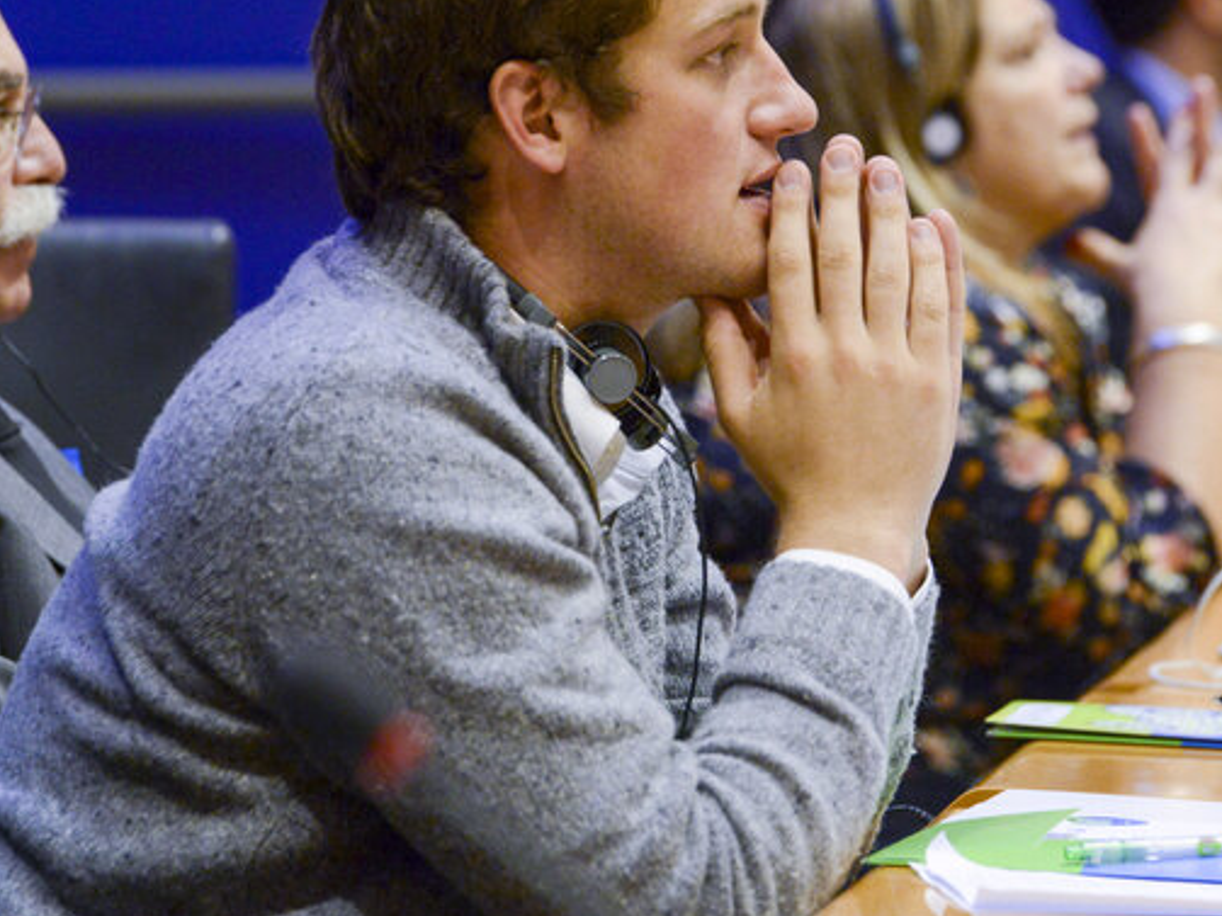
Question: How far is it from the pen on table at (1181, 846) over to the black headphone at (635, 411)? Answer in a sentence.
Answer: It's about 31 cm.

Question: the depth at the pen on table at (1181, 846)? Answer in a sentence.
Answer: I'd say 150 cm.

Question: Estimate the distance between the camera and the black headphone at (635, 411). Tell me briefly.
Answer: 156 cm from the camera.

